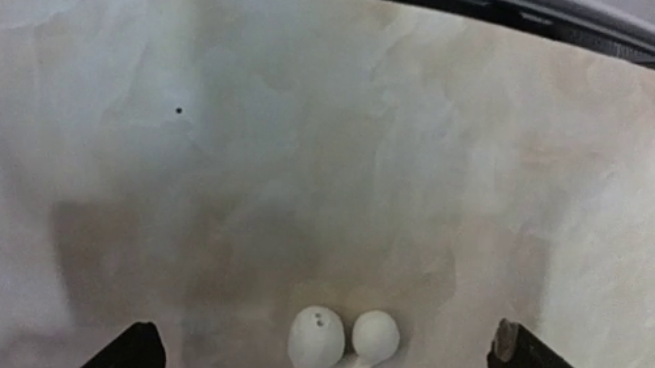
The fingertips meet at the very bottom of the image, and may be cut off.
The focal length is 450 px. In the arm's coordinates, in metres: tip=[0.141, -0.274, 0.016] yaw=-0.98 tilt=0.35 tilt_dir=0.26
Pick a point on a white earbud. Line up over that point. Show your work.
White earbud: at (341, 342)
Spot straight below the gripper: (322, 335)
Error right in the picture ≈ 0.004 m
Error up in the picture ≈ -0.004 m
Picture right, in the arm's axes = (cos(yaw), sin(yaw)) = (cos(-0.98), sin(-0.98)) = (0.557, -0.830)
Picture up, in the arm's axes = (-sin(yaw), cos(yaw)) = (0.830, 0.557)
Move = error right * picture right + error up * picture up = 0.004 * (0.557, -0.830) + (-0.004) * (0.830, 0.557) = (-0.001, -0.006) m
New position = tip + move = (0.141, -0.274) + (-0.001, -0.006) = (0.140, -0.280) m
Distance to move = sqrt((-0.001)^2 + (-0.006)^2) = 0.006 m
Lined up already (within 0.02 m)? 0.006 < 0.02, so yes
